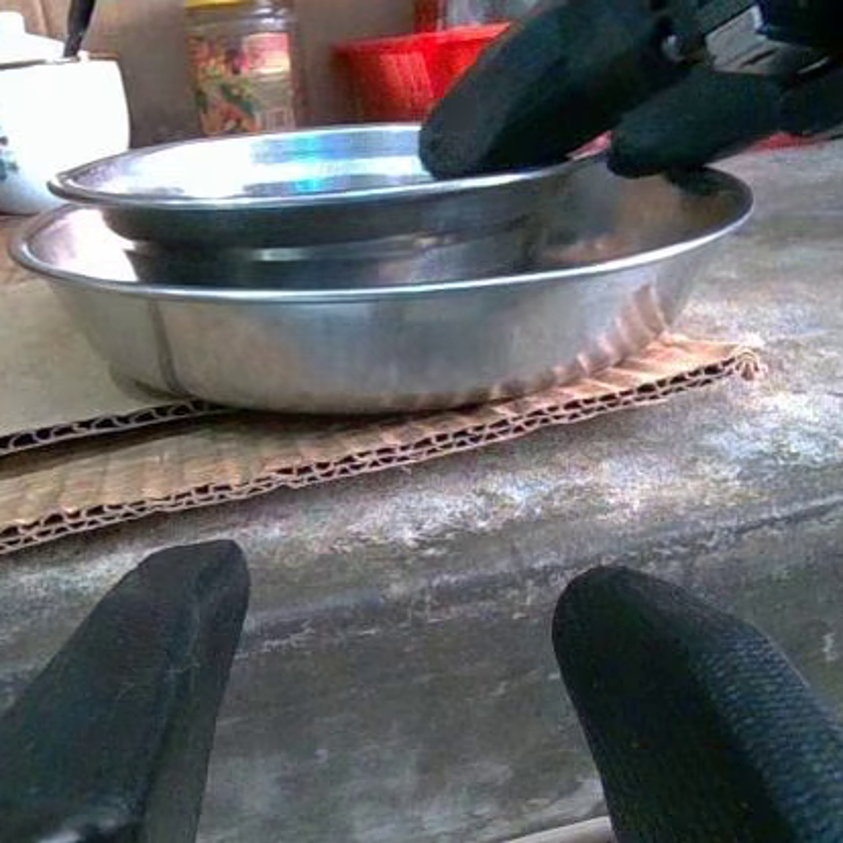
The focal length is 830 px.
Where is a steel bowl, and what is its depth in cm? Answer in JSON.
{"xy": [394, 347], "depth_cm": 15.6}
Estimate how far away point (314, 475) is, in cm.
16.5
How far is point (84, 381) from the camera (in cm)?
21.0
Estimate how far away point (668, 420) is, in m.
0.18
